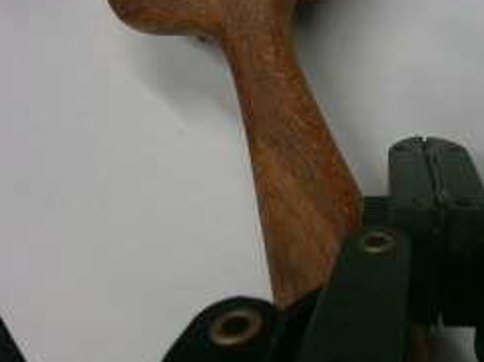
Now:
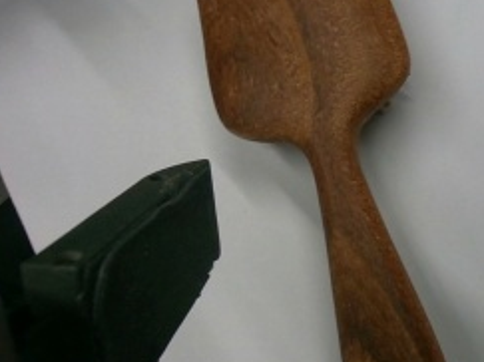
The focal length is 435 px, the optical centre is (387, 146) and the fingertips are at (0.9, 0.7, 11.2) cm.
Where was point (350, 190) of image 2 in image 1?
[277, 86]
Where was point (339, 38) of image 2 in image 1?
out of view
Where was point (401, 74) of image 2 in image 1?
out of view
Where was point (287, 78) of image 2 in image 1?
out of view
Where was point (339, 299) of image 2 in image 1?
[267, 231]
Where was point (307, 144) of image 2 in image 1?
[218, 28]
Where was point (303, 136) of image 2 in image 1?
[212, 17]
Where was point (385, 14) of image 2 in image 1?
out of view
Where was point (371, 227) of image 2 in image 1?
[305, 133]
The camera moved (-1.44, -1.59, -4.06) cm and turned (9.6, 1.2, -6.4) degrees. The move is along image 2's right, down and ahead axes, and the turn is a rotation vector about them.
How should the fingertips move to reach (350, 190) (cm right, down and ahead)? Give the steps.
In image 1: (277, 86)
Lens distortion: small
With the camera's turn undone = (277, 86) rotated by (-9.6, -1.2, 6.4) degrees = (272, 147)
Disparity in x = 272 - 350 = -78 px
Pixels from centre = 272 - 387 = -115 px
Depth = (focal length * move right - pixels from centre * move ahead) / disparity = (435 * (-1.44) - (-115) * (-4.06)) / (-78) = (-626.4 - 466.9) / (-78) = -1093.3 / (-78) = 14.0 cm
Right of the camera = (x - centre x) * depth / focal length = (350 - 387) * 14.0 / 435 = -1.2 cm
Down from the camera = (y - centre y) * depth / focal length = (190 - 146) * 14.0 / 435 = 1.4 cm
Offset = (right, down, depth) - fingertips = (-1.2, 1.4, 14.0) - (0.9, 0.7, 11.2) = (-2.1, 0.7, 2.8) cm
If I closed now, would that point be between the fingertips? no
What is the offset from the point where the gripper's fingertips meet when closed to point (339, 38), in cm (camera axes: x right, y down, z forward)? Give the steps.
In image 1: out of view, so can't triangulate
Depth ≈ 16.8 cm
Right of the camera = (x - centre x) * depth / focal length = (339 - 387) * 16.8 / 435 = -1.9 cm
Down from the camera = (y - centre y) * depth / focal length = (38 - 146) * 16.8 / 435 = -4.2 cm
Offset = (right, down, depth) - fingertips = (-1.9, -4.2, 16.8) - (0.9, 0.7, 11.2) = (-2.8, -4.9, 5.6) cm
If I closed now, would that point be between the fingertips? no
